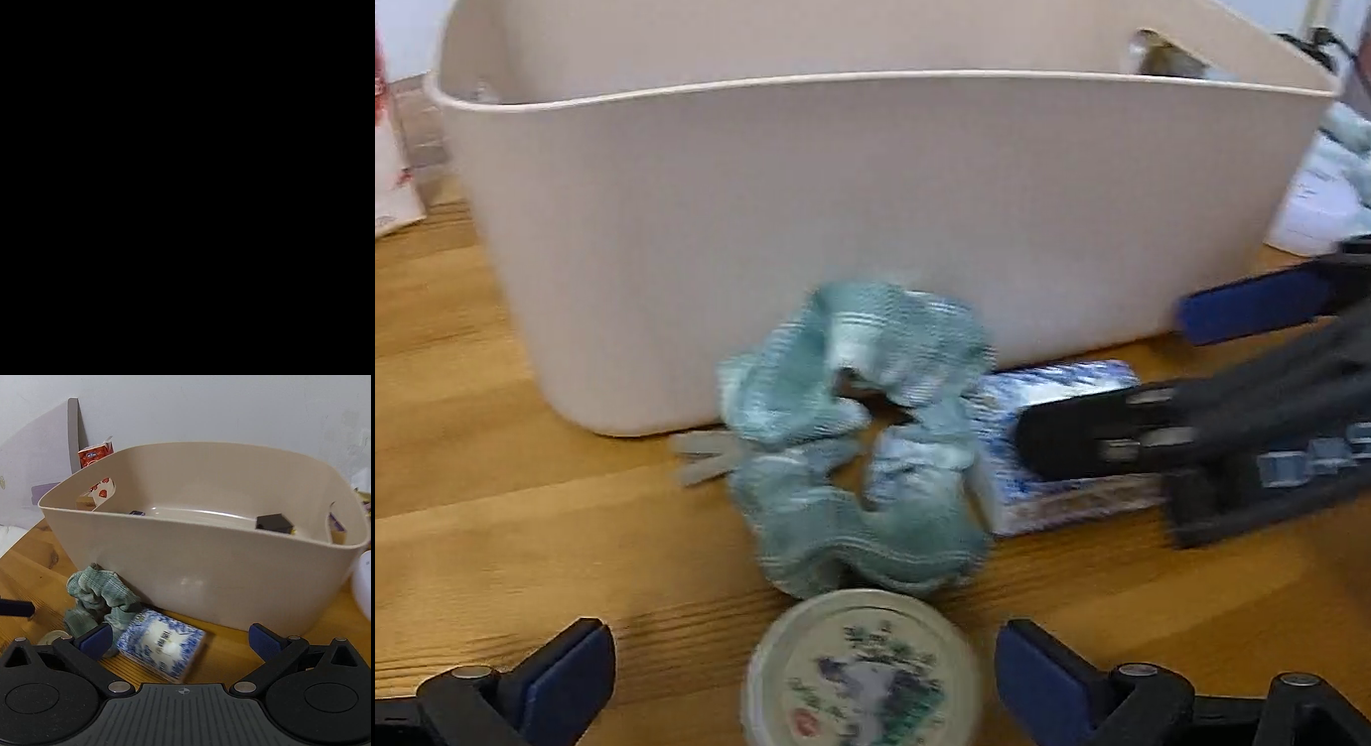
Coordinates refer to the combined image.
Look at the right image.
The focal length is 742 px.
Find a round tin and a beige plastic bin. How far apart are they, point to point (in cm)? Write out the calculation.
Round tin: at (863, 703), depth ≈ 15.2 cm
Beige plastic bin: at (888, 202), depth ≈ 16.0 cm
Offset in the image plane ≈ 11.0 cm
Depth offset = 16.0 − 15.2 = 0.8 cm
Total distance = √(offset in the image plane² + depth offset²) = √(11.0² + 0.8²) = 11.0 cm
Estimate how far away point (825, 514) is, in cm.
17.2
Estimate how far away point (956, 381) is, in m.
0.18
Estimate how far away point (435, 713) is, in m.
0.08
